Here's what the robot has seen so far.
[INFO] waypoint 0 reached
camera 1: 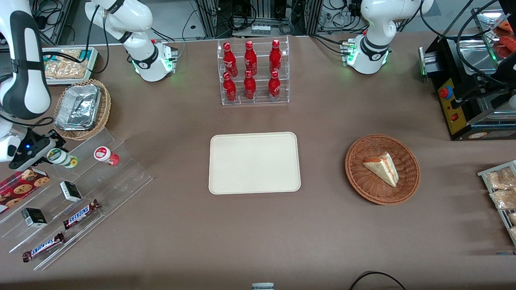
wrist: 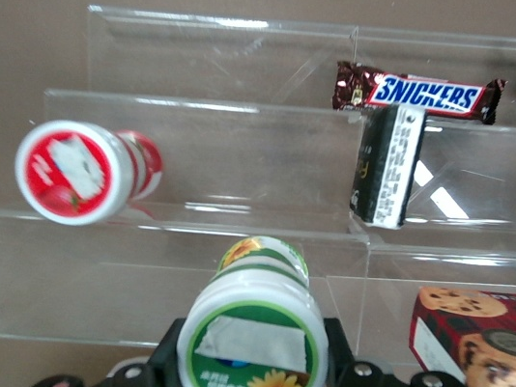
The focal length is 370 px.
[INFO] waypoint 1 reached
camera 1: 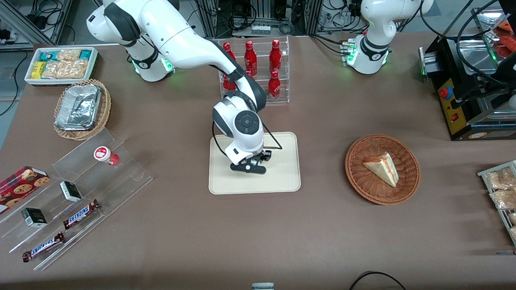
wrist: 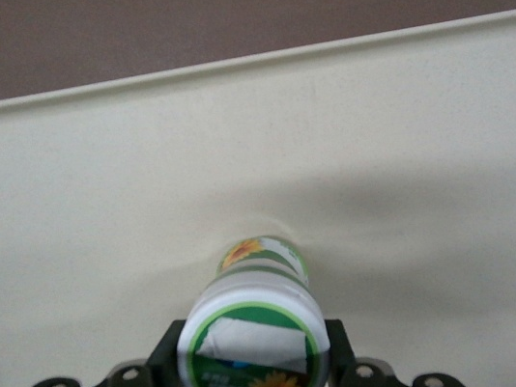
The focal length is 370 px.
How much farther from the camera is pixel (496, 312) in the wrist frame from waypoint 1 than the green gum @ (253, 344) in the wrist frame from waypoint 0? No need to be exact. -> 9cm
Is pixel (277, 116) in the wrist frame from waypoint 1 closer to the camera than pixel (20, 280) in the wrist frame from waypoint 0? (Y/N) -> Y
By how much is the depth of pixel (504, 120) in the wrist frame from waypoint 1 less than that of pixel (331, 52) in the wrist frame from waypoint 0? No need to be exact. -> 15cm
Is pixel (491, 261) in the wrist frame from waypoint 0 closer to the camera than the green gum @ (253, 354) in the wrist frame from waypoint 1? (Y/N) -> N
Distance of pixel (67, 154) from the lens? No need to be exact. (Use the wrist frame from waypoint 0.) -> Approximately 20cm
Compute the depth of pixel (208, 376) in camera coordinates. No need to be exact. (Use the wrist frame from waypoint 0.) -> Approximately 13cm
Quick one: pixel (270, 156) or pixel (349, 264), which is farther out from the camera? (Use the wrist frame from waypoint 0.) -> Pixel (270, 156)
